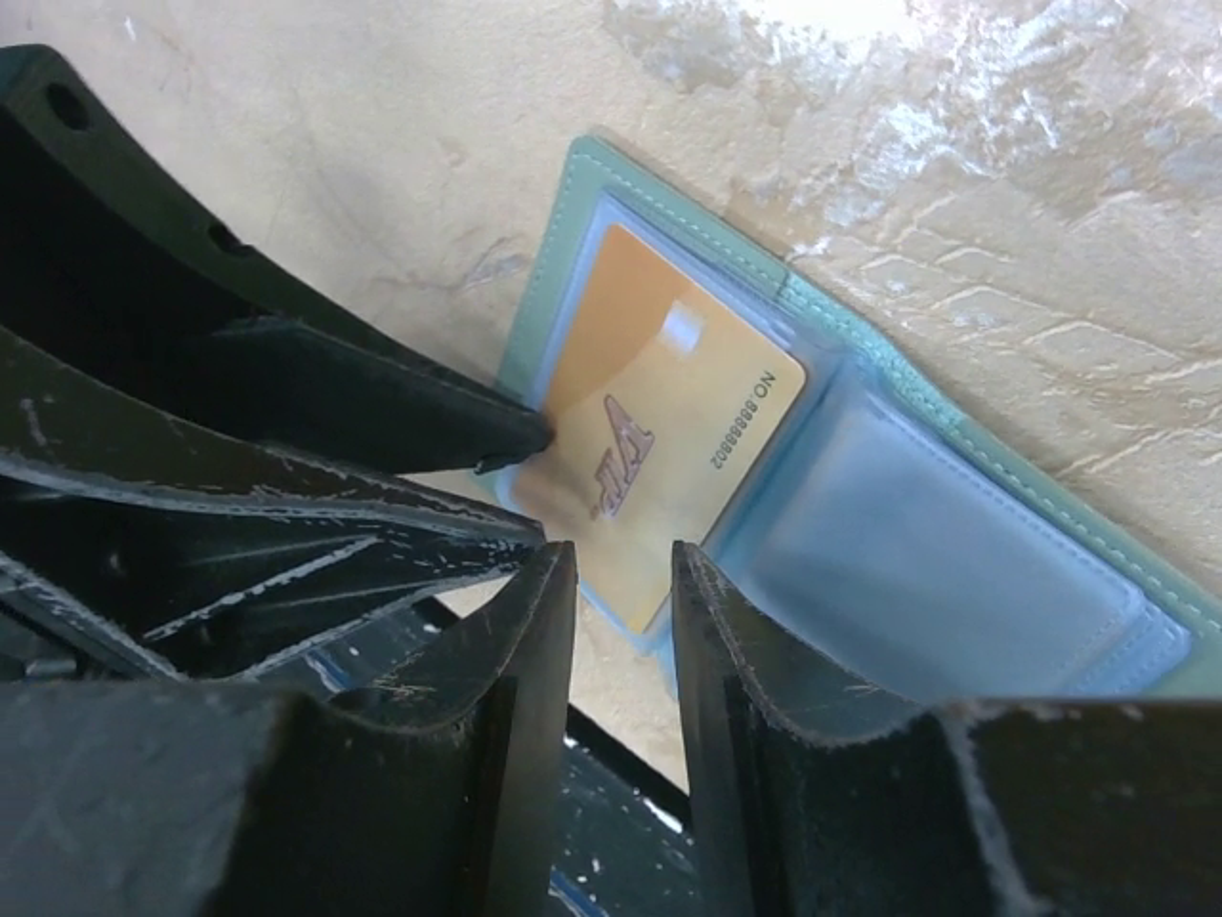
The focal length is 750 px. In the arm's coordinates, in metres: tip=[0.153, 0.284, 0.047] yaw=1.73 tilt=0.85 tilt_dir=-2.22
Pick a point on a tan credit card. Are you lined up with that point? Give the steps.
Tan credit card: pixel (669, 400)
Going straight down, the gripper lands at: (699, 518)
Error right in the picture ≈ -0.008 m
Error up in the picture ≈ 0.027 m
Picture right, in the arm's axes = (cos(yaw), sin(yaw)) = (cos(1.73), sin(1.73)) = (-0.159, 0.987)
Picture up, in the arm's axes = (-sin(yaw), cos(yaw)) = (-0.987, -0.159)
Move = error right × picture right + error up × picture up = -0.008 × (-0.159, 0.987) + 0.027 × (-0.987, -0.159) = (-0.025, -0.012) m
Target = tip + move = (0.153, 0.284) + (-0.025, -0.012) = (0.128, 0.272) m
Length of the move = √((-0.025)² + (-0.012)²) = 0.028 m
Lined up (within 0.02 m)? 0.028 ≥ 0.02, so no
